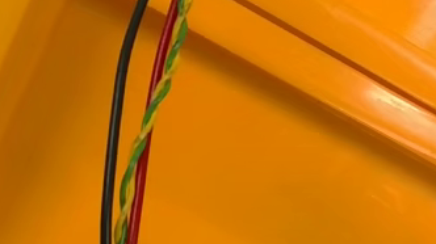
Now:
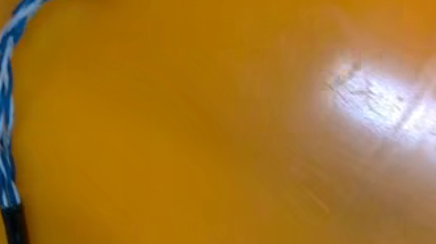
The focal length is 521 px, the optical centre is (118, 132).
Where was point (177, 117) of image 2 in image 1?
out of view
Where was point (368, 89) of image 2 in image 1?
out of view
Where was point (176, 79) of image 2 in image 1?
out of view
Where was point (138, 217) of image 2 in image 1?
out of view
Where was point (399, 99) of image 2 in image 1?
out of view
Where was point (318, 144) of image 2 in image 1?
out of view
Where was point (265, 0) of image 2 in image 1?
out of view
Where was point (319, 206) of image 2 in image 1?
out of view
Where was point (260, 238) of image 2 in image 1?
out of view
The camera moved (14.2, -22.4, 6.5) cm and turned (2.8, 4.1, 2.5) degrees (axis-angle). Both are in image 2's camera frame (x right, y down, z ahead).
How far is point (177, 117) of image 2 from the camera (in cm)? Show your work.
Same point in image 1: out of view, so can't triangulate
Depth by eye ≈ 13.3 cm
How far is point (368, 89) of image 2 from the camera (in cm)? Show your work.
Same point in image 1: out of view, so can't triangulate
Depth by eye ≈ 13.3 cm
